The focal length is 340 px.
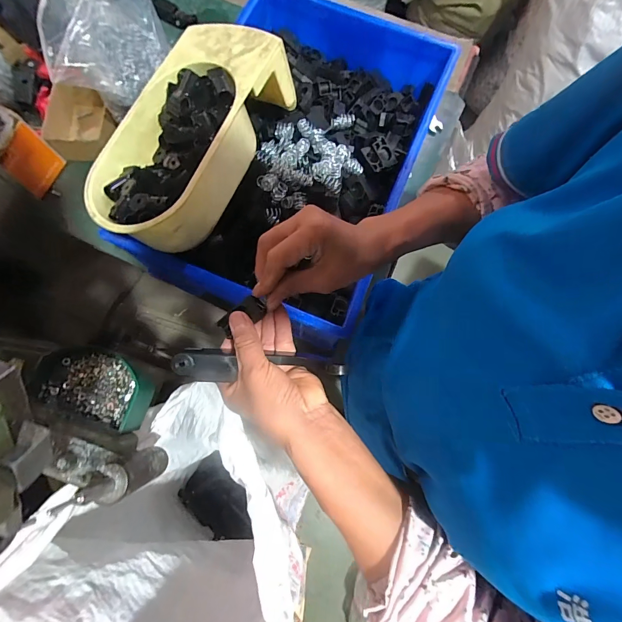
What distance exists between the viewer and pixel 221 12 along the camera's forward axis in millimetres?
681

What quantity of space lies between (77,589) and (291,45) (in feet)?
2.848

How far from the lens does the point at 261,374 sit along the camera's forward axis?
0.279 metres

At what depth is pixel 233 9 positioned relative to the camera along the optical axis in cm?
67.6

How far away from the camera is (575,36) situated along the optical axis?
0.903 m

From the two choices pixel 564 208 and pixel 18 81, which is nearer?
pixel 564 208

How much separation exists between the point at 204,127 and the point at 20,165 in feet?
1.070

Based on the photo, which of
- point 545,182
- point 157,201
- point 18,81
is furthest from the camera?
point 18,81

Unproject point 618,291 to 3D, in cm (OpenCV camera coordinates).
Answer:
(13.2, -0.8, 14.5)

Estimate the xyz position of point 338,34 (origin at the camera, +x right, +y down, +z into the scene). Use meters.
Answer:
(0.046, -0.461, 0.567)

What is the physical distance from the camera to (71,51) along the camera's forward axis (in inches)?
17.05

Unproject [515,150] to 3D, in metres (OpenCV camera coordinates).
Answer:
(0.166, -0.130, 0.276)

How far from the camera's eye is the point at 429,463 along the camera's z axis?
9.46 inches

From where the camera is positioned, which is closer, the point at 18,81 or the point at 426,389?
the point at 426,389

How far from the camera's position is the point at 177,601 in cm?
51.9

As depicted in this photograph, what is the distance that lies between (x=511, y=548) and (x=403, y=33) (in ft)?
2.175

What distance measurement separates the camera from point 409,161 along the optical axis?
0.475 meters

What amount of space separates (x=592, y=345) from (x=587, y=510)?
0.073m

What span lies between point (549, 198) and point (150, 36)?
57.3 cm

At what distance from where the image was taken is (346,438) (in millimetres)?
282

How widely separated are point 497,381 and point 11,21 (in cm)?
93.4

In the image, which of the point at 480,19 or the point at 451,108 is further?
the point at 480,19

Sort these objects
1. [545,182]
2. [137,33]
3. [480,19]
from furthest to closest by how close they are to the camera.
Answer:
[480,19] → [137,33] → [545,182]
